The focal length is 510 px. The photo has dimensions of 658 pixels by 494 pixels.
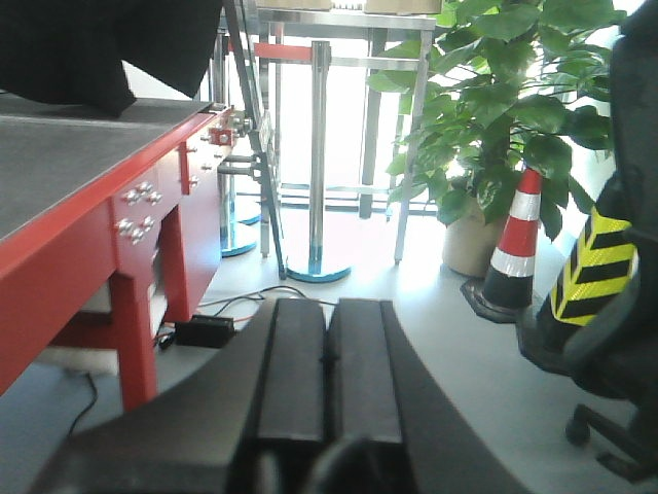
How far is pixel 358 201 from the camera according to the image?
2.77 m

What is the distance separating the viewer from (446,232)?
205.5 cm

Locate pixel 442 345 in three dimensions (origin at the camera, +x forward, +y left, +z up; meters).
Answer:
(1.584, -0.391, -0.380)

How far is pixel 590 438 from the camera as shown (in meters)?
1.24

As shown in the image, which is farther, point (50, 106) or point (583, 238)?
point (583, 238)

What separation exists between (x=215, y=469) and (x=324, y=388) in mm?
28

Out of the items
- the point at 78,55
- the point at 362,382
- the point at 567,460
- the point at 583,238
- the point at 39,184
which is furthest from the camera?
the point at 583,238

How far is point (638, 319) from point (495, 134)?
83.3 cm

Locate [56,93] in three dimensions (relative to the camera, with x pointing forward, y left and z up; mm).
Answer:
(963, 490, 244)

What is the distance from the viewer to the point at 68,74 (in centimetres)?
94.0

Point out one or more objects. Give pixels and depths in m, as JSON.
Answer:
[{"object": "orange-and-white traffic cone", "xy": [514, 242], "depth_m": 1.700}, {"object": "leafy green potted plant", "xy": [504, 93], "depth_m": 1.614}]

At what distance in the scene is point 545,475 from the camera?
3.716 ft

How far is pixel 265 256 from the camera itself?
211.9 cm

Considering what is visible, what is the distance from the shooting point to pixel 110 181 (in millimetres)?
637

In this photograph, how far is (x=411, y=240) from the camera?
234.6 centimetres

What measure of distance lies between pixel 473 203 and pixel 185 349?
1.12m

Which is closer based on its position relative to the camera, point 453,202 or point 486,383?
point 486,383

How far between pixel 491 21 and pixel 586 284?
78.7cm
